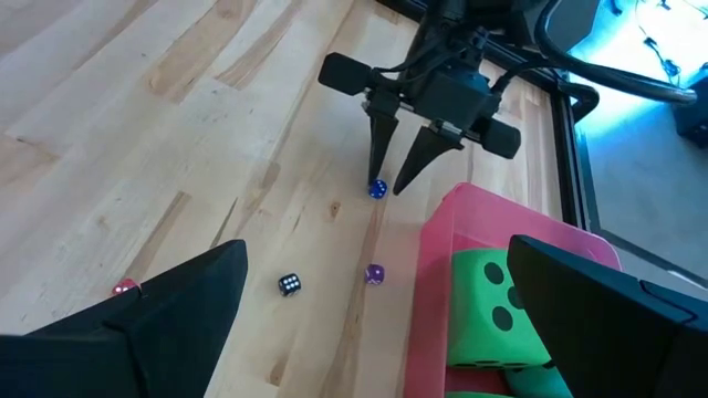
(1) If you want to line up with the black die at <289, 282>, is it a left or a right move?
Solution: Left
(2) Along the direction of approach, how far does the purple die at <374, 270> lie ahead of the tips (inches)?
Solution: Around 6.8in
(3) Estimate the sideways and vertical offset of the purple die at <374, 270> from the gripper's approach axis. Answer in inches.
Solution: Right: 0.3in, down: 4.4in
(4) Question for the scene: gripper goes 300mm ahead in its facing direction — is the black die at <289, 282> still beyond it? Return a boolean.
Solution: False
